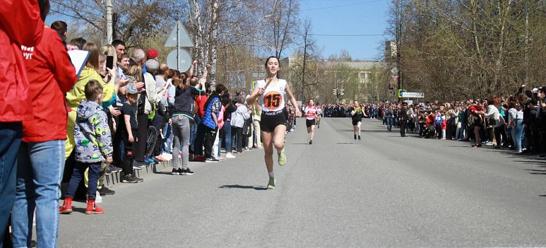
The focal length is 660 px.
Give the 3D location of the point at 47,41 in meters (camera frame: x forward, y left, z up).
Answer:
(4.21, 1.45, 0.53)

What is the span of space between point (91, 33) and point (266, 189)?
28.3 metres

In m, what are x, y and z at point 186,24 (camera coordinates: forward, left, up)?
(30.83, 4.05, 4.67)

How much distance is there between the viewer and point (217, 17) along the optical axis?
30156 millimetres

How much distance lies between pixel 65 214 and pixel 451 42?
3151 cm

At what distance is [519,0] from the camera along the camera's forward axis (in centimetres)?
3541

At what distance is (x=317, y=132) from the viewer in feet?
133

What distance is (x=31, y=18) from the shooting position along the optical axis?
3715 millimetres

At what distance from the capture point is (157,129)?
13000mm

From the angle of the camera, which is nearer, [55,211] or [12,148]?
[12,148]

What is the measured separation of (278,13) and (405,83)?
73.9 ft

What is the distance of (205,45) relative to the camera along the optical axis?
2958 cm

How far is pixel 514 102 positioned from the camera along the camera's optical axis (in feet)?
71.6

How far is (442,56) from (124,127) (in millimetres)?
29270

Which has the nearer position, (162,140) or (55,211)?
(55,211)

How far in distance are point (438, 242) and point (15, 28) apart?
12.7 ft

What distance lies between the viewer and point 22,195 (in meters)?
4.21

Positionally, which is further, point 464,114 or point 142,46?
point 142,46

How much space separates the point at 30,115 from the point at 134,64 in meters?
8.27

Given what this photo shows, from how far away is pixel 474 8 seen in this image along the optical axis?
1426 inches

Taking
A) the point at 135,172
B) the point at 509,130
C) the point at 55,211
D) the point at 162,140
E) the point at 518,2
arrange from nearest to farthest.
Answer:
1. the point at 55,211
2. the point at 135,172
3. the point at 162,140
4. the point at 509,130
5. the point at 518,2

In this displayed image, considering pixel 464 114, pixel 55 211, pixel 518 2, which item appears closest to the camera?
pixel 55 211

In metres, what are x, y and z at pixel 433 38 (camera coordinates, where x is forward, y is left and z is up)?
(36.84, -9.01, 4.82)
